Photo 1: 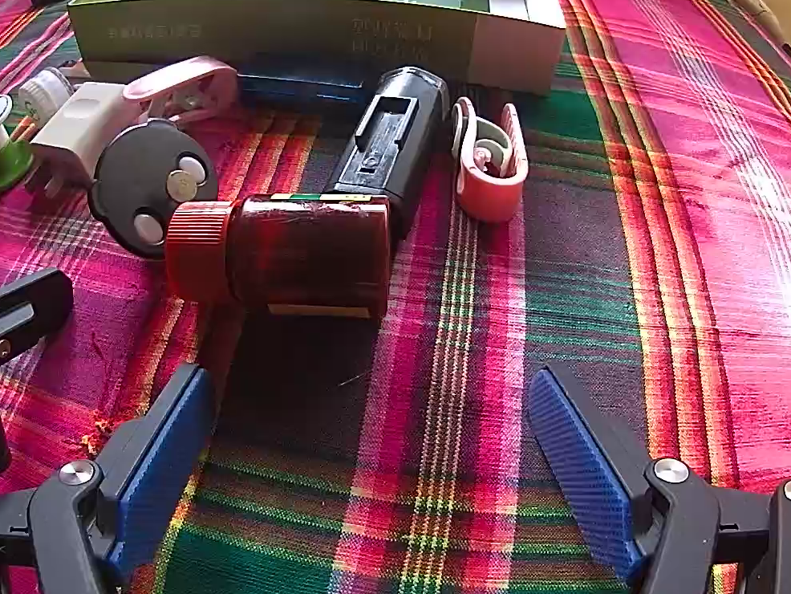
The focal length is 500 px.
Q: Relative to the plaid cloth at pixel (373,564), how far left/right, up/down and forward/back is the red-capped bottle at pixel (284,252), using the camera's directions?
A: 2.1 cm to the left, 7.0 cm up and 2.2 cm forward.
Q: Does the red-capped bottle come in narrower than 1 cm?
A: No.
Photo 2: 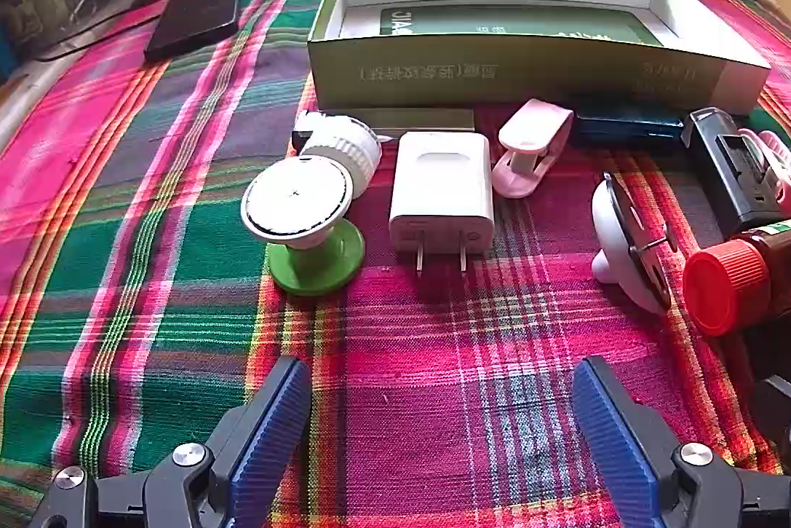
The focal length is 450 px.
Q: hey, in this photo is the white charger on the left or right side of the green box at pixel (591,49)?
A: Left.
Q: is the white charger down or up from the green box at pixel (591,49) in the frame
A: Down.
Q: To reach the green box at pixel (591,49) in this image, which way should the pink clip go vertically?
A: Up.
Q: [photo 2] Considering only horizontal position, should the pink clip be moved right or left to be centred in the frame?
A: Left.
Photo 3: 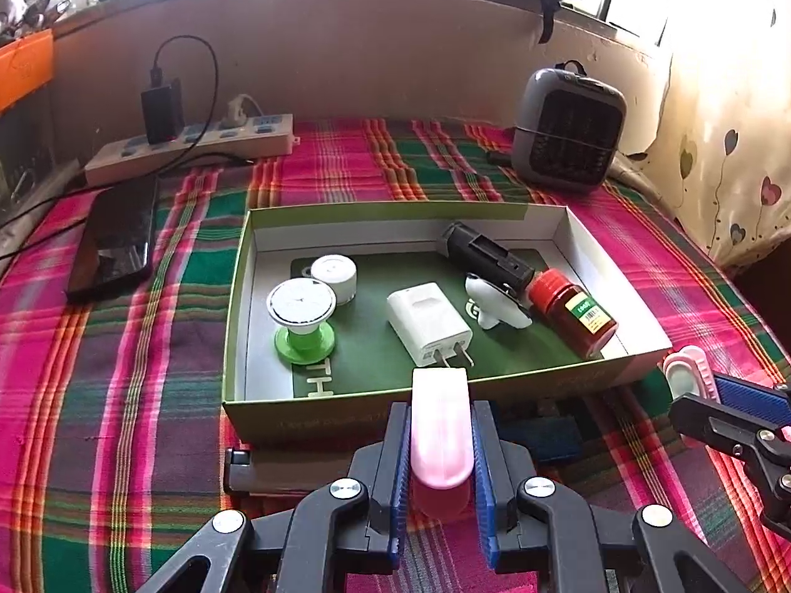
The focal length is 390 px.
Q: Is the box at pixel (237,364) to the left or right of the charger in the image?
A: Left.
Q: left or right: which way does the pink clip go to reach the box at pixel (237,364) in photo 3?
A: Left.
